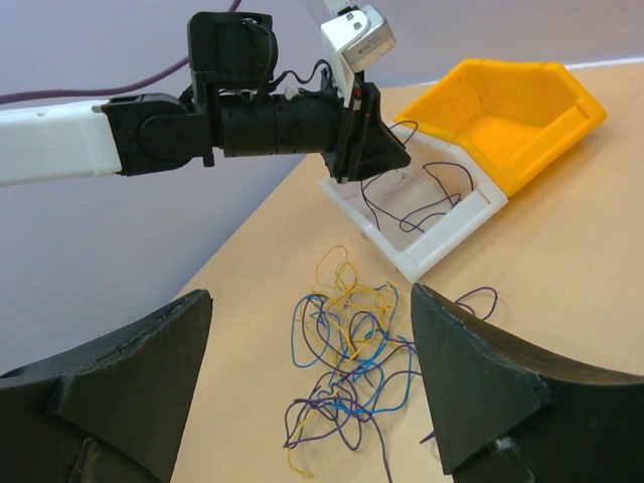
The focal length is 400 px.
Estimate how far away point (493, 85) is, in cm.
46.2
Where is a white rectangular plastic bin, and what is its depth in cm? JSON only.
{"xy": [404, 193], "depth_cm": 50.8}
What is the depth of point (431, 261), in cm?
36.9
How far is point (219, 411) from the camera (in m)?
0.453
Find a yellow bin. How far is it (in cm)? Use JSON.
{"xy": [515, 115], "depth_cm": 46.3}
